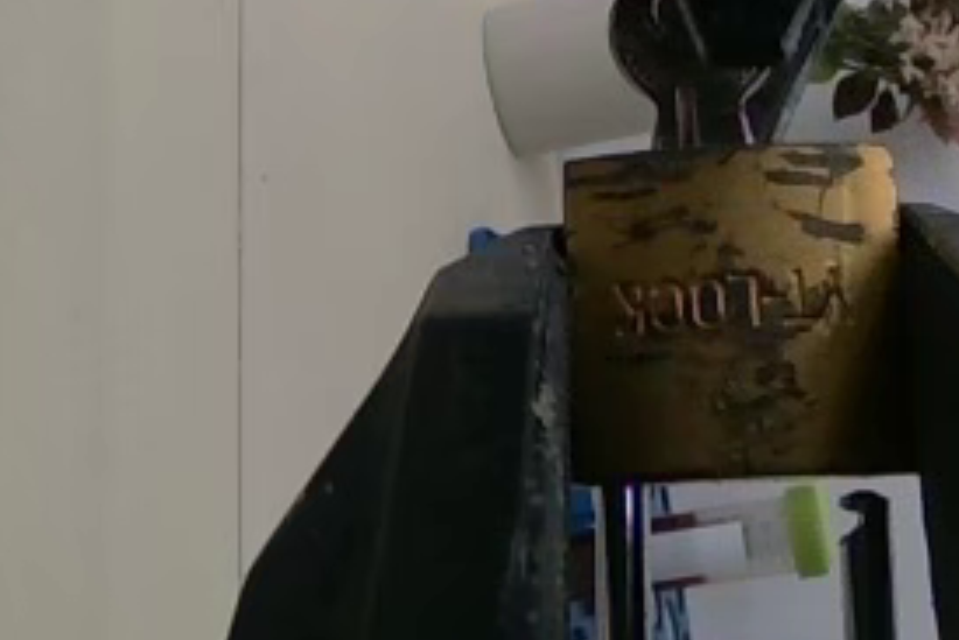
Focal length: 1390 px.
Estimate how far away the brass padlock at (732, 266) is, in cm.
9.6
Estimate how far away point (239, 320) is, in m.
0.352
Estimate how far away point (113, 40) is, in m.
0.316
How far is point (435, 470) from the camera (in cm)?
6.9
